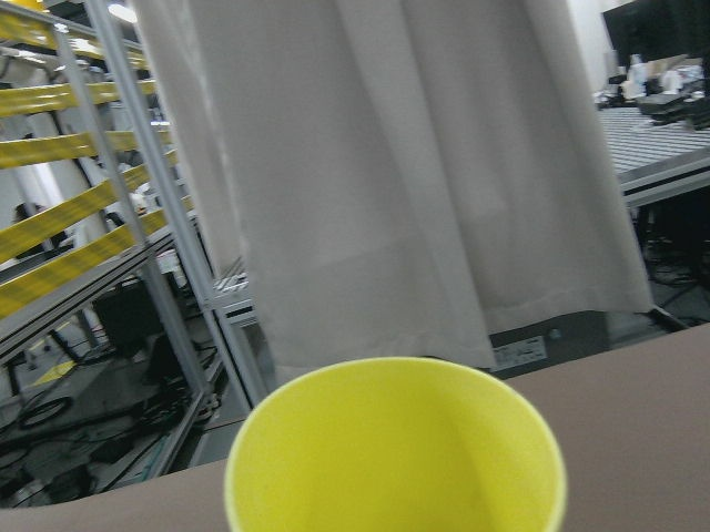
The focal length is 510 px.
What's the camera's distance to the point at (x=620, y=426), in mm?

Approximately 290 mm.

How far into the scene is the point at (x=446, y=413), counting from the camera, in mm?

The depth is 145 mm.

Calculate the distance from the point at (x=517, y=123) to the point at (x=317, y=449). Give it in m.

Estimated: 0.556 m.

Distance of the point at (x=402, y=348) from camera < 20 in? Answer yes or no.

no

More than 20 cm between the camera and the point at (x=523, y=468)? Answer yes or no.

no

